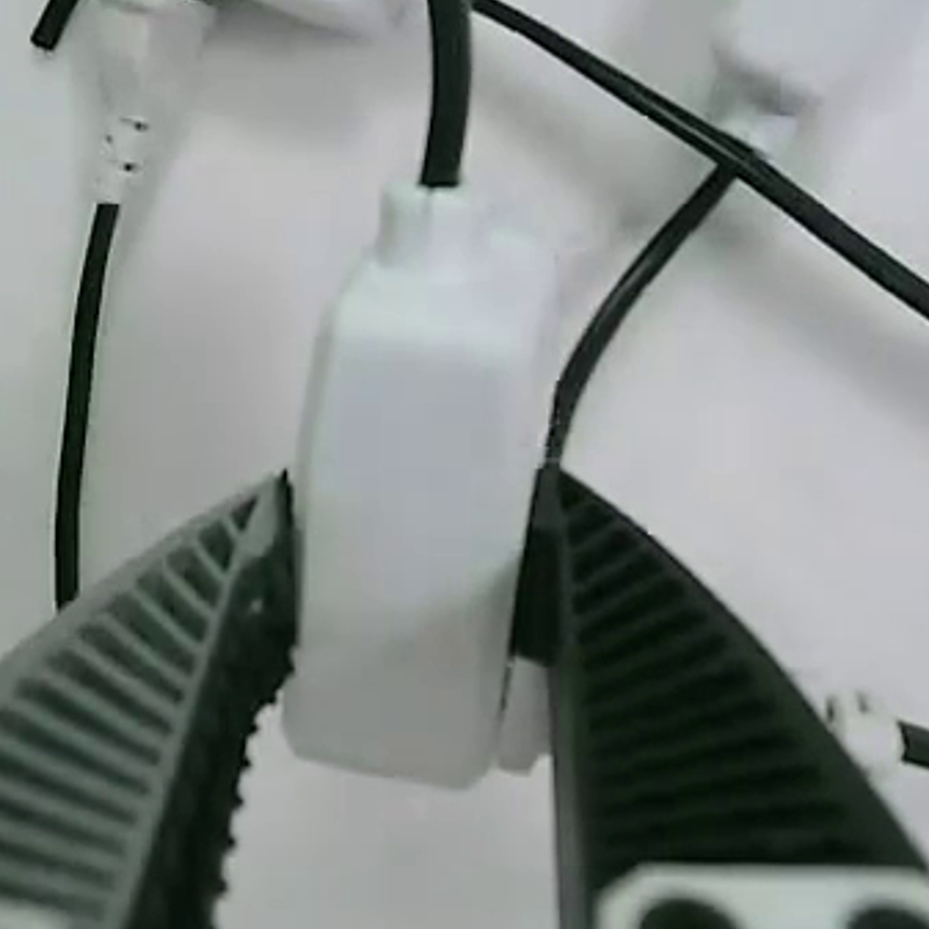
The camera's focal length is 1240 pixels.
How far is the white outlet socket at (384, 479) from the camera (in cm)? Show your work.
Actual span ≈ 2.3 cm
Opposite edges: (295, 466), (526, 500)
Apparent span = √((526 - 295)² + (500 - 466)²) = 233 px
Distance from the camera = focal length × actual span / apparent span = 1240 × 2.3 / 233 = 12.2 cm
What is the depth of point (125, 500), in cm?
23.9
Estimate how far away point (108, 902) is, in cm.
7.9
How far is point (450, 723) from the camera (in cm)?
12.2
